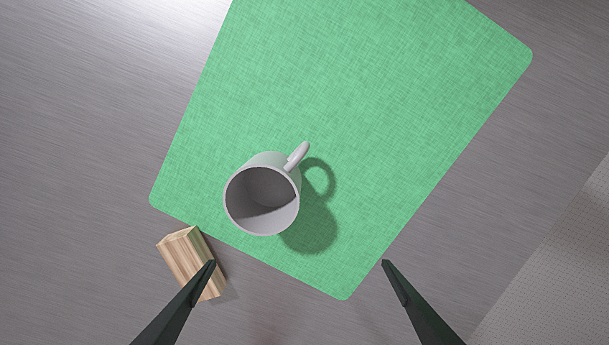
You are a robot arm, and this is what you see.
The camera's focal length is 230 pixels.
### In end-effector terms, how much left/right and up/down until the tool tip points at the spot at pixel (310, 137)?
Right 14 millimeters / up 59 millimeters.

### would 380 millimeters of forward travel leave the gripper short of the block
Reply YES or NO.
NO.

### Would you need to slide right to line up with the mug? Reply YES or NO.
NO.

